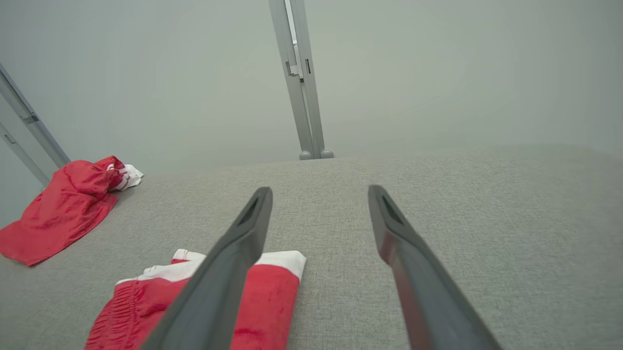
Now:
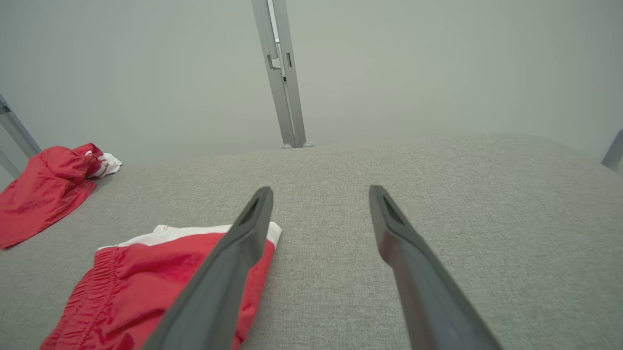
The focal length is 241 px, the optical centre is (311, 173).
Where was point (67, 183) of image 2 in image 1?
[89, 198]
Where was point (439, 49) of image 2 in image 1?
[468, 51]
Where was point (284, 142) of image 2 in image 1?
[302, 148]
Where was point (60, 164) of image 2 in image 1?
[82, 180]
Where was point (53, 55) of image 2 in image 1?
[76, 66]
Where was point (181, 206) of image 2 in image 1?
[201, 226]
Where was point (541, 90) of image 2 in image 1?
[580, 92]
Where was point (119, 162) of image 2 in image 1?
[140, 174]
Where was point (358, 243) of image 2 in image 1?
[390, 278]
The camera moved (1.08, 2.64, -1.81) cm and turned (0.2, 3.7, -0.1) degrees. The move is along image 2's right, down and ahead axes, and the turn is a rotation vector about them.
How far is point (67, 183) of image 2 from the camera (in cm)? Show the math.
Same point in image 1: (89, 198)
Lens distortion: too large to triangulate
Depth by eye ≈ 37.5 cm
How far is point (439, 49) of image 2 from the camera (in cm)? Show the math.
Same point in image 1: (468, 51)
Lens distortion: small
With the camera's turn undone = (468, 51) rotated by (-0.2, -3.7, 0.1) degrees = (447, 57)
Shift in x = 447 - 439 = 8 px, too small to triangulate
Depth by eye ≈ 59.2 cm
